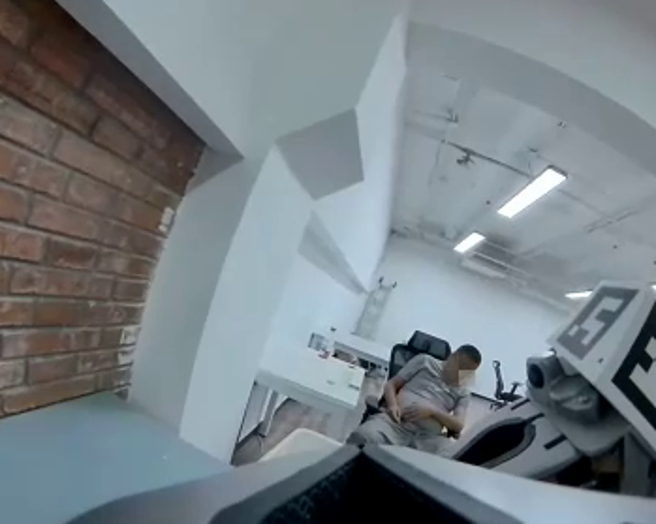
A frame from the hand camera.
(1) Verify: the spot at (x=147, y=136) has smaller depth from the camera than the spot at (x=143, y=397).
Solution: yes
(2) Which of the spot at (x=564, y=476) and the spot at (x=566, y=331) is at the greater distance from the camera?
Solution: the spot at (x=566, y=331)
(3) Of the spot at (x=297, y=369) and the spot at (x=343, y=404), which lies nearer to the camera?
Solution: the spot at (x=343, y=404)
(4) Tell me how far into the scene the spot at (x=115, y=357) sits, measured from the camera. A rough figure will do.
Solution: 0.62 m
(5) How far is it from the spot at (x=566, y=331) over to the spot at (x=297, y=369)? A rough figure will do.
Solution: 1.33 m
